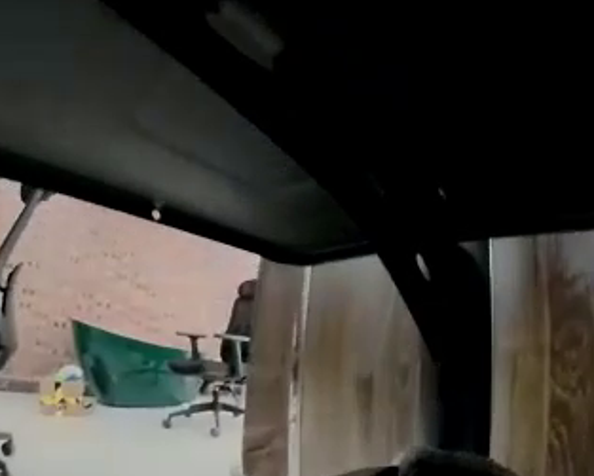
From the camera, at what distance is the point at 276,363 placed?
27.56 inches

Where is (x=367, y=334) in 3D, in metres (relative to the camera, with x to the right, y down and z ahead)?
(0.108, 0.155, 0.437)

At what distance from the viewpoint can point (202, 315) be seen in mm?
3837

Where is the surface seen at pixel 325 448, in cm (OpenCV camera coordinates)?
(2.5, 35.2, 40.7)

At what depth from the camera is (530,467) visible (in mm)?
165

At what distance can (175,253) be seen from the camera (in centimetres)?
387.7

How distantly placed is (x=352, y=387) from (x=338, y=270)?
0.222 metres

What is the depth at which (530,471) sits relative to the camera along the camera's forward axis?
16.3cm

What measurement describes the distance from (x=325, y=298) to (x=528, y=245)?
0.368 meters

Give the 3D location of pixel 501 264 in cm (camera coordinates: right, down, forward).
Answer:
(25.0, 2.1, 29.4)

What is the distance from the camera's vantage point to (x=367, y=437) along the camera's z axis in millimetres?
355

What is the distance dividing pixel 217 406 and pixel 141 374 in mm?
1108

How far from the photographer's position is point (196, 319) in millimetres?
3777

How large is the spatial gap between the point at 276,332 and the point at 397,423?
1.478ft

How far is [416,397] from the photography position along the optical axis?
0.320m

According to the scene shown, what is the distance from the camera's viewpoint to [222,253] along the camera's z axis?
4.283m
